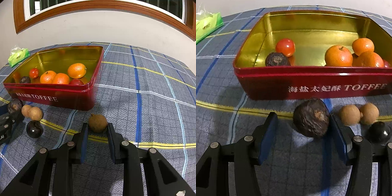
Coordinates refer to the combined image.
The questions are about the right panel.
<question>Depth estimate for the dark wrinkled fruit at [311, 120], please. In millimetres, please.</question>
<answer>98</answer>
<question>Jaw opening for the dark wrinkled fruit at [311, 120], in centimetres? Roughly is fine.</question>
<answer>3</answer>
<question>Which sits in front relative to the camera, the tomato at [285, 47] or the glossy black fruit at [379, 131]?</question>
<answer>glossy black fruit</answer>
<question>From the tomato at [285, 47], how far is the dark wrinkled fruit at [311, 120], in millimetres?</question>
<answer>118</answer>
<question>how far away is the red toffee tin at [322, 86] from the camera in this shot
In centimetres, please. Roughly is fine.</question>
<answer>12</answer>
